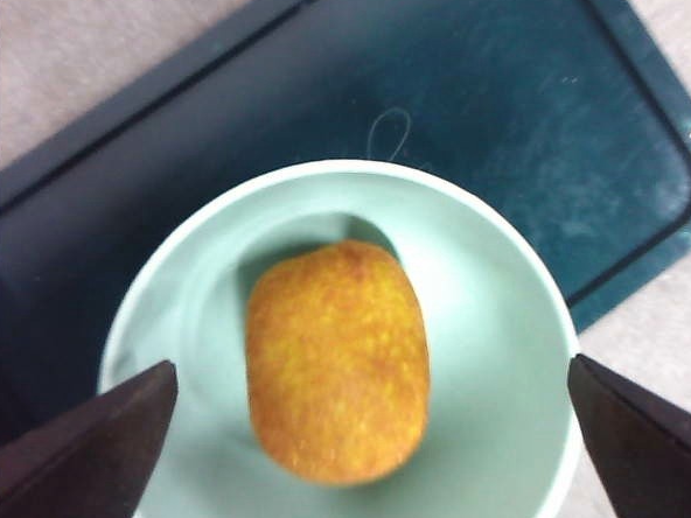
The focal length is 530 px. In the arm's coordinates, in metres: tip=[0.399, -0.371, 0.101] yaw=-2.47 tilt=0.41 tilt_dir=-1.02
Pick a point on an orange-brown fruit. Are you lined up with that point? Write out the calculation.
Orange-brown fruit: at (337, 362)
Where the gripper would land: (374, 356)
Gap right in the picture: about -0.010 m
Gap up in the picture: about -0.001 m
Picture right, in the arm's axes = (cos(yaw), sin(yaw)) = (cos(-2.47), sin(-2.47)) = (-0.783, -0.622)
Picture up, in the arm's axes = (-sin(yaw), cos(yaw)) = (0.622, -0.783)
Move = gap right * picture right + gap up * picture up = -0.010 * (-0.783, -0.622) + (-0.001) * (0.622, -0.783) = (0.007, 0.007) m
Target = tip + move = (0.399, -0.371) + (0.007, 0.007) = (0.406, -0.364) m
Distance to move = sqrt(0.007^2 + 0.007^2) = 0.010 m
Lined up (within 0.02 m)? 0.010 < 0.02, so yes
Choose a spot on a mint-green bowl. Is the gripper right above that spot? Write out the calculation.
Mint-green bowl: at (495, 315)
Where the gripper would land: (374, 356)
Gap right in the picture: about 0.040 m
Gap up in the picture: about 0.008 m
Picture right, in the arm's axes = (cos(yaw), sin(yaw)) = (cos(-2.47), sin(-2.47)) = (-0.783, -0.622)
Picture up, in the arm's axes = (-sin(yaw), cos(yaw)) = (0.622, -0.783)
Move = gap right * picture right + gap up * picture up = 0.040 * (-0.783, -0.622) + 0.008 * (0.622, -0.783) = (-0.026, -0.031) m
Target = tip + move = (0.399, -0.371) + (-0.026, -0.031) = (0.373, -0.402) m
Distance to move = sqrt((-0.026)^2 + (-0.031)^2) = 0.040 m
Lined up (within 0.02 m)? 0.040 >= 0.02, so no
